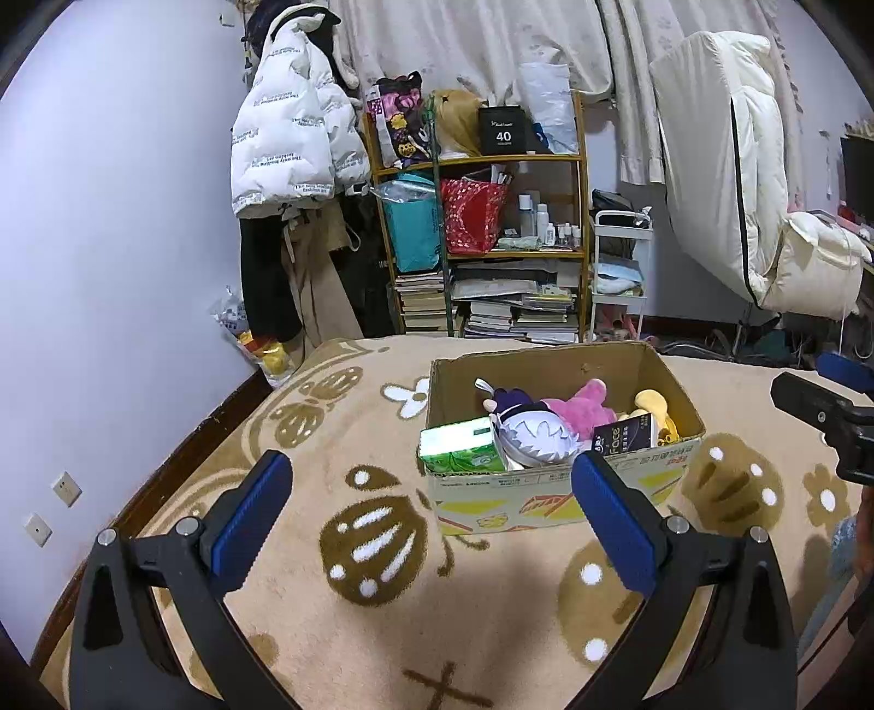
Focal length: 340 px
**Estimate the distance that separates the cardboard box at (x=557, y=497) and the dark tissue pack at (x=623, y=437).**
0.081 m.

**Please compute the straight-line distance between the yellow plush at (x=653, y=407) and the blanket at (x=383, y=601).**
0.307 m.

**what is distance of the green tissue pack at (x=462, y=445) to the camera**
0.216 m.

**I need to know which of the wooden shelf at (x=510, y=255) and the white-haired purple plush doll at (x=533, y=432) is farther from the camera.**
The wooden shelf.

